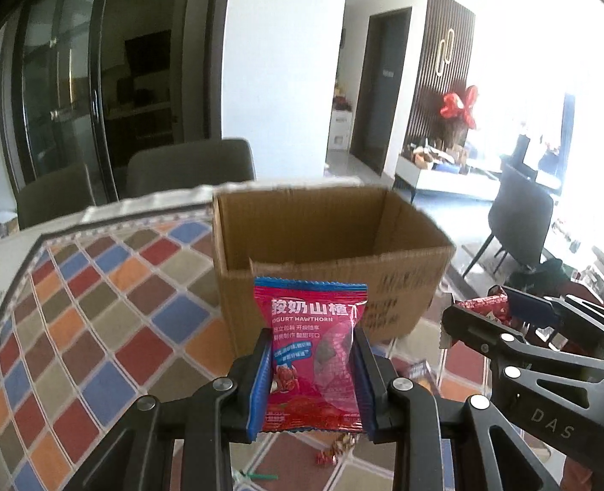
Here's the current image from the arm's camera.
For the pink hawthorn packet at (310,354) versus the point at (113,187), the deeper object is the point at (113,187).
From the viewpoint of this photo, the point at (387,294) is 0.242 m away.
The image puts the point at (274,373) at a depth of 0.098 m.
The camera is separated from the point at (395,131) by 2.492 m.
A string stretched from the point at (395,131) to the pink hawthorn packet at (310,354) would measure 2.884 m.
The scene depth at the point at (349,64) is 3.089 m.
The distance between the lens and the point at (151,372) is 0.252 m.
